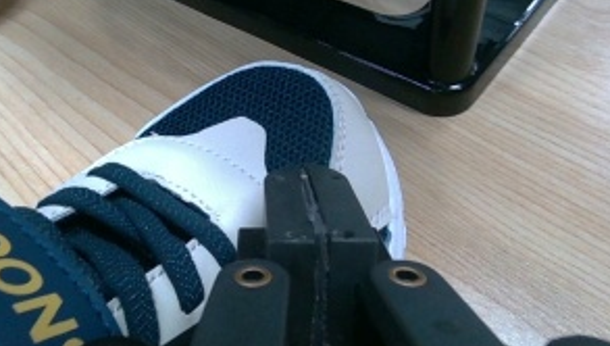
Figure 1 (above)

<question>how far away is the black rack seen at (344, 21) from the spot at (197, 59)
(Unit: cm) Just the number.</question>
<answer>7.2</answer>
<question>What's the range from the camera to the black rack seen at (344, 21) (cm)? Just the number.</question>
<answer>19.8</answer>
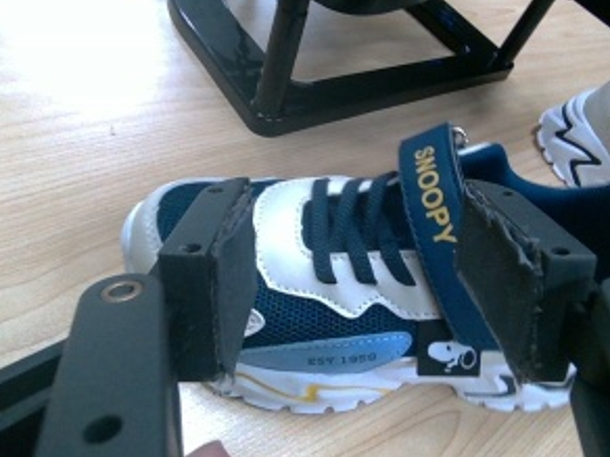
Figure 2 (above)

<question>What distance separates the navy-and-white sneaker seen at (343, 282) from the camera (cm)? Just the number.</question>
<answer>16.4</answer>
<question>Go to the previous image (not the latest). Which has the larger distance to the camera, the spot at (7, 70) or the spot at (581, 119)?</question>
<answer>spot at (7, 70)</answer>
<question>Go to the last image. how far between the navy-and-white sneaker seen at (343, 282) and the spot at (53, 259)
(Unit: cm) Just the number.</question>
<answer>12.5</answer>
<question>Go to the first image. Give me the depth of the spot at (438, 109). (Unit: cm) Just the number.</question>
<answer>17.5</answer>
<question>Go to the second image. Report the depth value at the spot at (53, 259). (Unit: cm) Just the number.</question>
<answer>19.7</answer>
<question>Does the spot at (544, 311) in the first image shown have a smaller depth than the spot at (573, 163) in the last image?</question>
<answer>yes</answer>
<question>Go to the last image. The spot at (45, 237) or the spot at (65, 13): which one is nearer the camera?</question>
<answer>spot at (45, 237)</answer>
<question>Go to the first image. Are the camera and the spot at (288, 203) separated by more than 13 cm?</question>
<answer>no</answer>
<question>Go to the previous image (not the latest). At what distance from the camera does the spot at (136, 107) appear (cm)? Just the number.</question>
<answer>20.3</answer>
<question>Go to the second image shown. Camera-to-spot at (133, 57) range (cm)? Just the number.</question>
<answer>28.4</answer>
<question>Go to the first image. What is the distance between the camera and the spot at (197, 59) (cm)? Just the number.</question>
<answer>21.5</answer>
